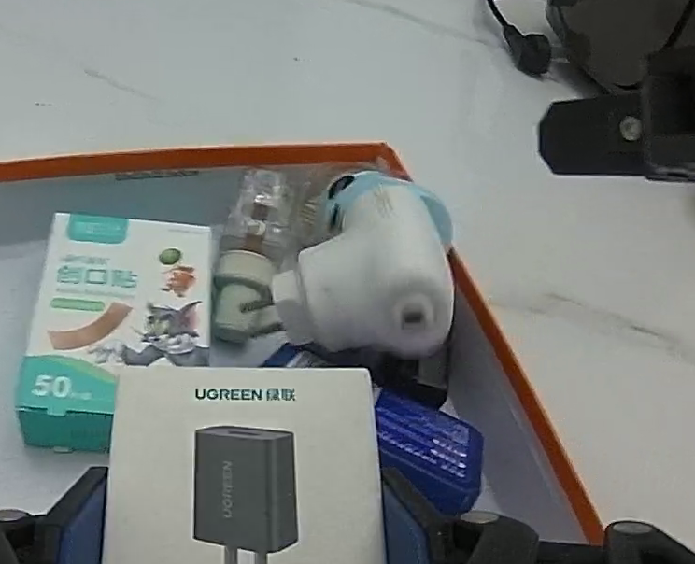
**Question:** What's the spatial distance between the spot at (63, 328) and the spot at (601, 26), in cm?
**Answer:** approx. 50.8 cm

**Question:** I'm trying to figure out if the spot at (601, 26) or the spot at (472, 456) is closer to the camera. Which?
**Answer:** the spot at (472, 456)

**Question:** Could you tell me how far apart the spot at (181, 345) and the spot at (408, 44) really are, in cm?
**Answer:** approx. 38.9 cm

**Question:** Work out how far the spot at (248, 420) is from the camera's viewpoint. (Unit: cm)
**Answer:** approx. 14.5 cm

